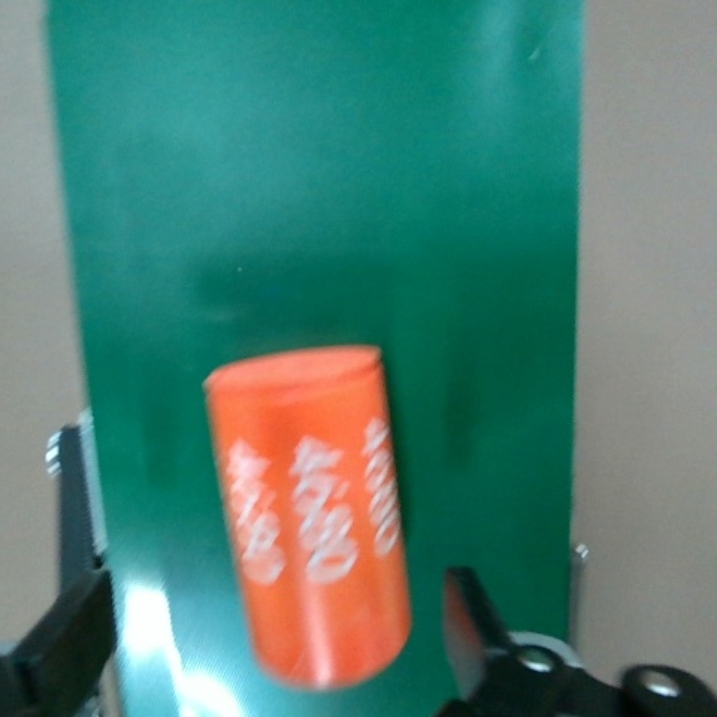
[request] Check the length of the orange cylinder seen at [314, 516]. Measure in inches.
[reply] About 3.6 in
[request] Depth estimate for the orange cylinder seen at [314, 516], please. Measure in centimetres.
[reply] About 14.8 cm
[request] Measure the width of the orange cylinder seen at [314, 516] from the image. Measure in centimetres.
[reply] About 4.8 cm
